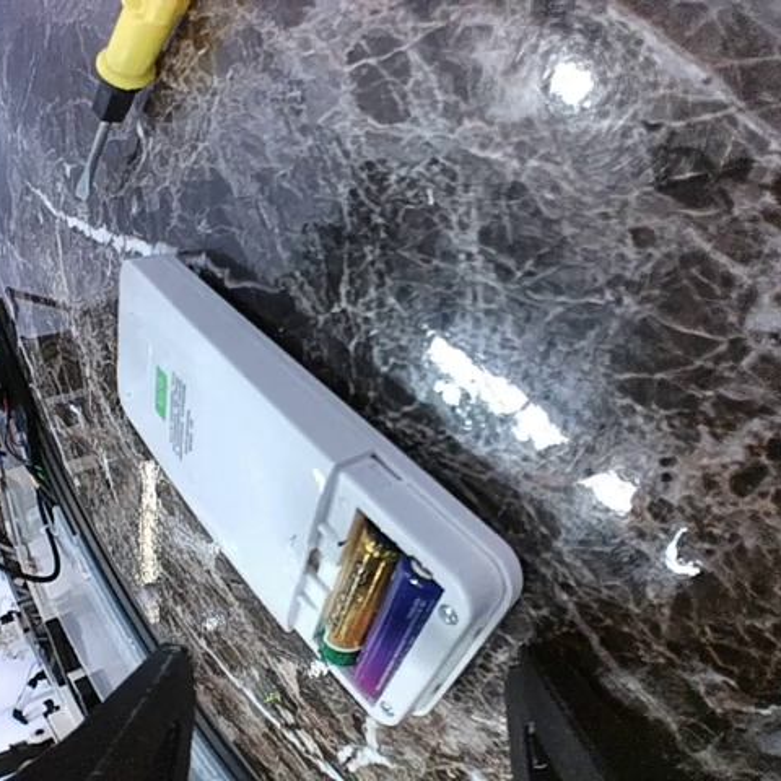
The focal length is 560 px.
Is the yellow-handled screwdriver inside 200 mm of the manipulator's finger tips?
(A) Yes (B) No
A
